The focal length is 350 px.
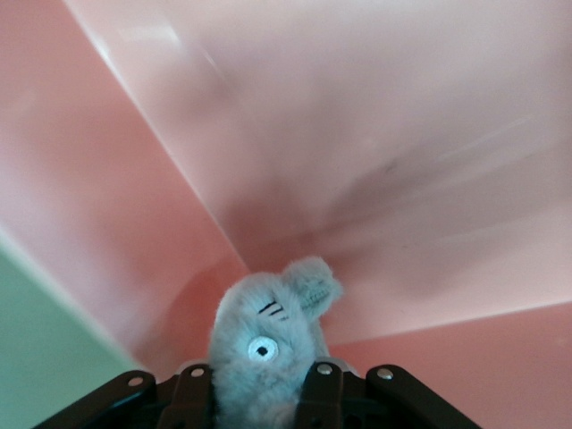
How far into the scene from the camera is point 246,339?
0.411ft

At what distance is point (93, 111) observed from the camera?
16.7cm

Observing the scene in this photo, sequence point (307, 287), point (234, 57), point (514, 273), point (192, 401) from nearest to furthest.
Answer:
1. point (192, 401)
2. point (307, 287)
3. point (234, 57)
4. point (514, 273)

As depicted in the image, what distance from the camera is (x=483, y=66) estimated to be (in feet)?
0.510

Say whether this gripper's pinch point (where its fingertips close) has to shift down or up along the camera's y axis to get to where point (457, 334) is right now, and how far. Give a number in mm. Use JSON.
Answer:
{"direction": "down", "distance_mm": 23}

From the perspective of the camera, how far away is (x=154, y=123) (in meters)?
0.196

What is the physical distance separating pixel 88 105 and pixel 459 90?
0.584 ft

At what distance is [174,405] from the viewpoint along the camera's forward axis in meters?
0.092

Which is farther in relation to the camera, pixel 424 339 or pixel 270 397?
pixel 424 339

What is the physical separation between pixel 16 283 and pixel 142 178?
0.075 meters

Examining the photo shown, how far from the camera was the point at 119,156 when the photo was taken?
6.88 inches

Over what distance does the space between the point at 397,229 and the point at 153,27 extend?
172 millimetres

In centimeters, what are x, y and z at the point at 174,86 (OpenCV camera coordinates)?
(-6.0, -6.9, 18.3)

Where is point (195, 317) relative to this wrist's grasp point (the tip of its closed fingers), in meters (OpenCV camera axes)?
(-0.041, -0.003, 0.027)

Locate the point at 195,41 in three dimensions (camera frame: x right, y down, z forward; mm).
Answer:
(-46, -86, 168)

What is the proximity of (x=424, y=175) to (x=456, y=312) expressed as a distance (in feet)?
0.369

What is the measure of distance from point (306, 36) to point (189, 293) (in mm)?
145

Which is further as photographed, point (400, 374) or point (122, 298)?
point (122, 298)

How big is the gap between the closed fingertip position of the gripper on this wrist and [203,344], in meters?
0.045

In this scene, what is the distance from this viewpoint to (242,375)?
0.369 feet

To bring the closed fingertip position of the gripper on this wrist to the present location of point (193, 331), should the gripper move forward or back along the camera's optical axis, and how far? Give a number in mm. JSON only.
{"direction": "forward", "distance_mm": 23}

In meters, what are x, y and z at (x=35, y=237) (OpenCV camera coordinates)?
(-0.096, 0.008, 0.130)

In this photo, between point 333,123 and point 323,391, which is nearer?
point 323,391

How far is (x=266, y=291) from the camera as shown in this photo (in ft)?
0.472

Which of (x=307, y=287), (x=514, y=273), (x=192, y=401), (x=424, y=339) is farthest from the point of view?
(x=424, y=339)

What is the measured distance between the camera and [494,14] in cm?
14.5

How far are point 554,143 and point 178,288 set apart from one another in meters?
0.206
